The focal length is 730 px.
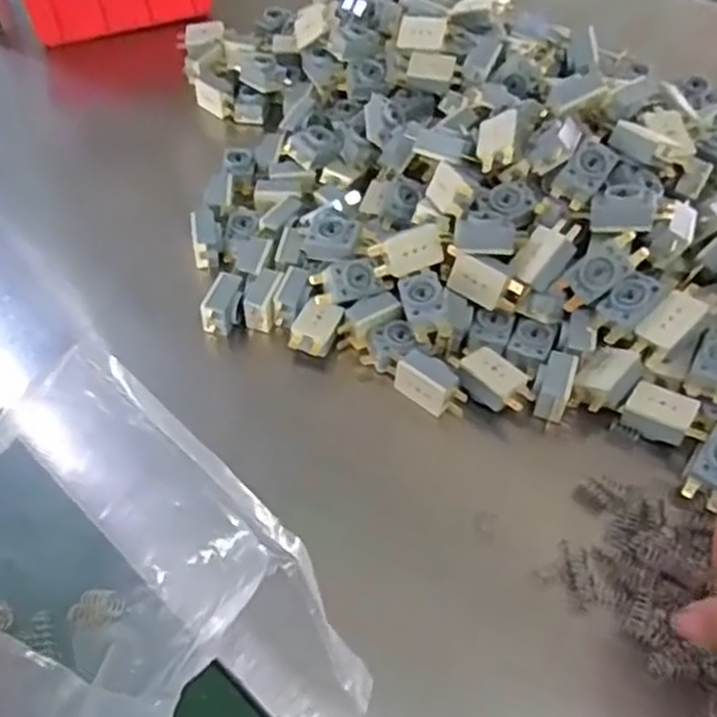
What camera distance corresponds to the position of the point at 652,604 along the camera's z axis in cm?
38.7

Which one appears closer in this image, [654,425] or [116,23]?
[654,425]

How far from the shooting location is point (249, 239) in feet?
1.832

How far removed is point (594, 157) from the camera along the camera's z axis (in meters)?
0.515

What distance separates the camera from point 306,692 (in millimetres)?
367

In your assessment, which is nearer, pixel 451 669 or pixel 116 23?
pixel 451 669

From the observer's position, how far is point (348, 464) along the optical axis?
56.9cm

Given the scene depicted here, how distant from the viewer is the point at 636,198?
0.495m

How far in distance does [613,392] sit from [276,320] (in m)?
0.227

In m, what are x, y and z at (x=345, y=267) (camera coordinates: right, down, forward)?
(-0.010, -0.063, 0.517)

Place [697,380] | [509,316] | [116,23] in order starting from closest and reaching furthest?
[697,380] → [509,316] → [116,23]

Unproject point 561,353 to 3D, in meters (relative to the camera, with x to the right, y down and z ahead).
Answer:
(0.130, -0.003, 0.487)

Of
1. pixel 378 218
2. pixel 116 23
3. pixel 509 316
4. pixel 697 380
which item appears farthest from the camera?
pixel 116 23

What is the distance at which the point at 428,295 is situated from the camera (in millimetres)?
491

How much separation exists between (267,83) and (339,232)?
238 mm

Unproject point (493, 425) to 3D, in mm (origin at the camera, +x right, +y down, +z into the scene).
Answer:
(90, 45, 499)

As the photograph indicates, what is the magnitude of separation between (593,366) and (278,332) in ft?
0.698

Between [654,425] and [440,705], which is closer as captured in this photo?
[654,425]

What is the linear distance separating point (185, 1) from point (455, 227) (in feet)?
1.574

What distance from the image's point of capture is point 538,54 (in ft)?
2.100

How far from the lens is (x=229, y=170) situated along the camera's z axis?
2.024 ft

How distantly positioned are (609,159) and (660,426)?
18.4cm

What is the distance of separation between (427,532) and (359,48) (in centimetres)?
43.3
